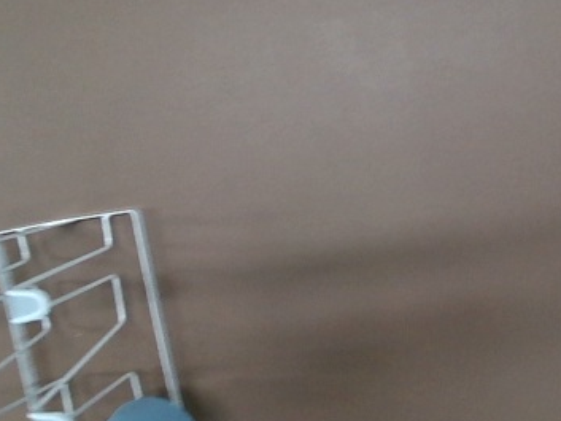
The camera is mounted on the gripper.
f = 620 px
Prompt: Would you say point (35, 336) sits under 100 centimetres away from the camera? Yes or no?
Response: Yes.

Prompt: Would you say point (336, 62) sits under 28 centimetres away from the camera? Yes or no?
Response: No.

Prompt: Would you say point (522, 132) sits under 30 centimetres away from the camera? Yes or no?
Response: No.

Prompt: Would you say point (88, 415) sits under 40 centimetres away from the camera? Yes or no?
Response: No.

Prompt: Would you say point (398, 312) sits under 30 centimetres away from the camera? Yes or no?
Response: No.

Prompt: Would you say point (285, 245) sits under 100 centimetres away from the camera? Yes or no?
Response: Yes.

